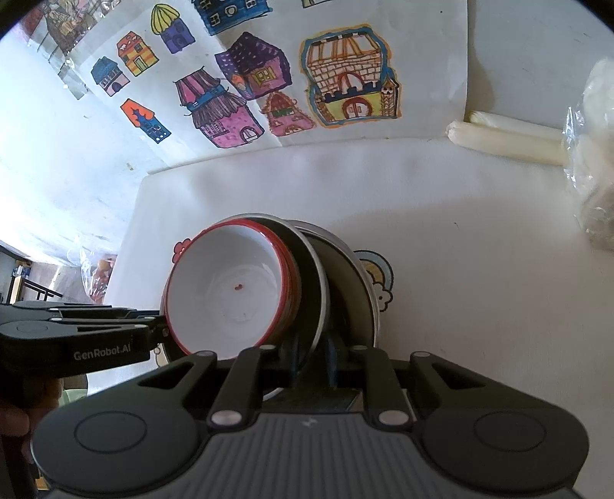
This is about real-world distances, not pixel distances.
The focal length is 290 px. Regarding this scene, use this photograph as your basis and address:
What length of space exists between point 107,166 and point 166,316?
38.0 centimetres

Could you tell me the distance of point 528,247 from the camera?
0.553ft

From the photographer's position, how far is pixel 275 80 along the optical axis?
208 mm

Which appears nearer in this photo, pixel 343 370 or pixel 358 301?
pixel 343 370

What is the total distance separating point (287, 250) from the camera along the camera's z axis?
14.5cm

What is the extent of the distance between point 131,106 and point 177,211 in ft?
0.475

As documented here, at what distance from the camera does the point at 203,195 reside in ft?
0.996

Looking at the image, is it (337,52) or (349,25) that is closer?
(349,25)

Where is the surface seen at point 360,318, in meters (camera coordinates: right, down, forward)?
(0.026, 0.027, 0.150)

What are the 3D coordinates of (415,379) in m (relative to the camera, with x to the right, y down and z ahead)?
(0.032, 0.034, 0.079)

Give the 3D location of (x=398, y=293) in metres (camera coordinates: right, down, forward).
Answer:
(0.061, 0.018, 0.196)

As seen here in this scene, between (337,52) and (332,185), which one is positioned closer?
(337,52)

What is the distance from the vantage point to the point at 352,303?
0.504ft

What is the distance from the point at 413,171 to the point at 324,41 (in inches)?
5.20

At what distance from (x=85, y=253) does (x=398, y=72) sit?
3.636 feet

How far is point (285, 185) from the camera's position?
0.872ft

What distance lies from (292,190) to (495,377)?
0.755ft

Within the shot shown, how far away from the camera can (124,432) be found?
4.3 centimetres

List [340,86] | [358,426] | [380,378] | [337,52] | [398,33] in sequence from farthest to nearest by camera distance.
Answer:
[340,86], [337,52], [398,33], [380,378], [358,426]

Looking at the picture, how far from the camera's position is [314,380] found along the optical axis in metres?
0.141

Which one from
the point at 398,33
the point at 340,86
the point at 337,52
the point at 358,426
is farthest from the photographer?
the point at 340,86

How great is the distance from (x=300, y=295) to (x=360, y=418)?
0.285 ft

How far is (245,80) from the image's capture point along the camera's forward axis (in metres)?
0.207
